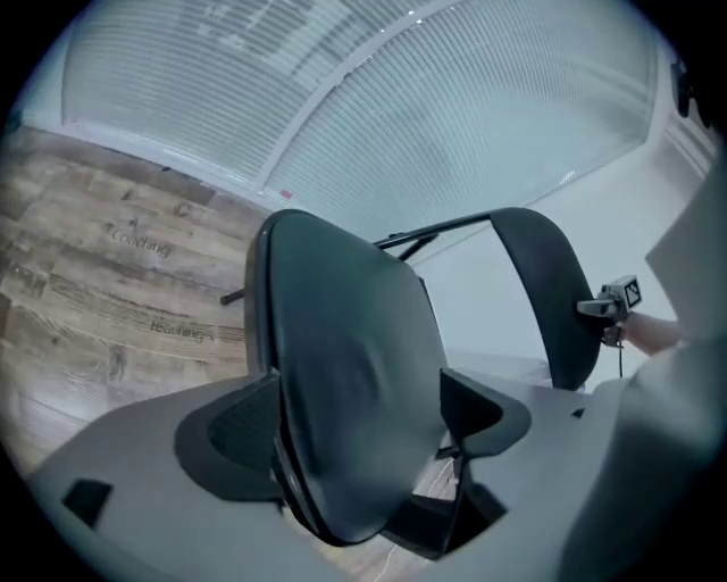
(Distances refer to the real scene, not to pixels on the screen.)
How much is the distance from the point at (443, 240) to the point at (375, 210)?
They're about 55.0 cm apart.
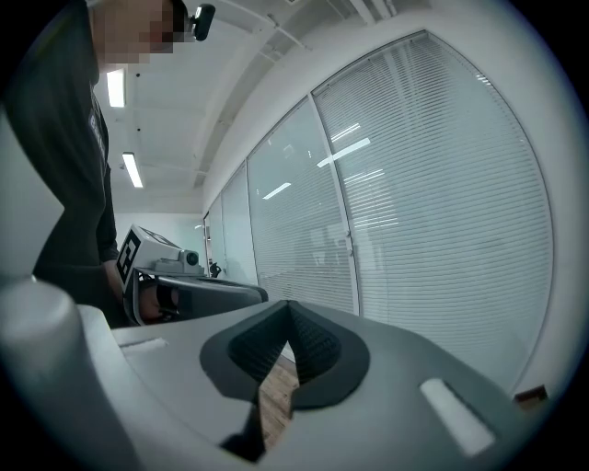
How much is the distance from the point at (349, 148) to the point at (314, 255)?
They're about 79.0 cm apart.
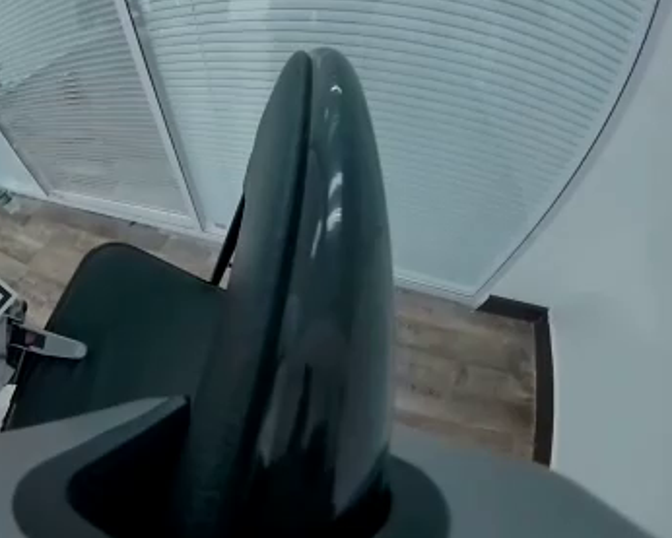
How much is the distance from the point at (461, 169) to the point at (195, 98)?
They're about 73.3 cm apart.
